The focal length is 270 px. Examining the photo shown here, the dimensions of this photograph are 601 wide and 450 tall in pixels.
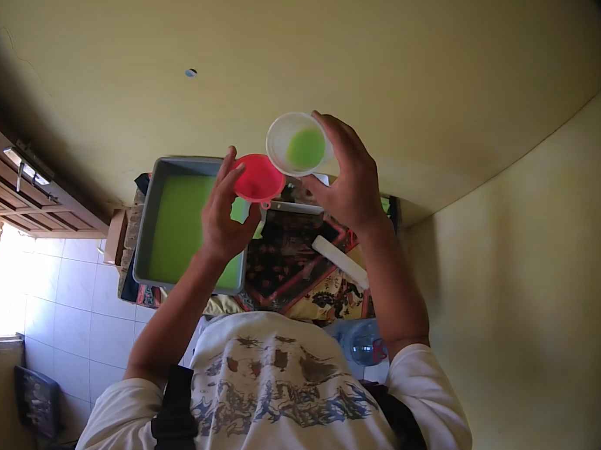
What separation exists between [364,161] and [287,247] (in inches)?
22.03

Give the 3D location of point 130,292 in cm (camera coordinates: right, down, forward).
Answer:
(-52.0, 21.1, 68.9)

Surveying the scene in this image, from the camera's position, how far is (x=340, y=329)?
4.847 feet

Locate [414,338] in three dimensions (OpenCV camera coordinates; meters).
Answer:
(0.210, 0.197, 0.417)

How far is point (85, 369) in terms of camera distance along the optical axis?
1.028m

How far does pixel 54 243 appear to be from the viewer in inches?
49.22

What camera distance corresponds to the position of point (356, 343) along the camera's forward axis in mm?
1204

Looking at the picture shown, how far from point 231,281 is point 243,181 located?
0.393m

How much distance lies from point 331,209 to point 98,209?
3.814 feet

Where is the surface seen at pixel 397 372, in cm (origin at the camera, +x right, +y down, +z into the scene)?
(15.0, 21.1, 33.1)

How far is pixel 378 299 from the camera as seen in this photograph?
415 millimetres

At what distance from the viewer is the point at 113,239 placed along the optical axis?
1.041m

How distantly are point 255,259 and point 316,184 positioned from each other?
0.528 metres

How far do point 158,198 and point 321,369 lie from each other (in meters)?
0.671

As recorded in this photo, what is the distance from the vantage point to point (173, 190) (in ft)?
2.668

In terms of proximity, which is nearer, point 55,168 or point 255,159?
point 255,159

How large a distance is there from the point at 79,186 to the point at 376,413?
47.31 inches

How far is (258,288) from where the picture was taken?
2.636 feet

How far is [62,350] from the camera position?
1054mm

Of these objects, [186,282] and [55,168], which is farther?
[55,168]
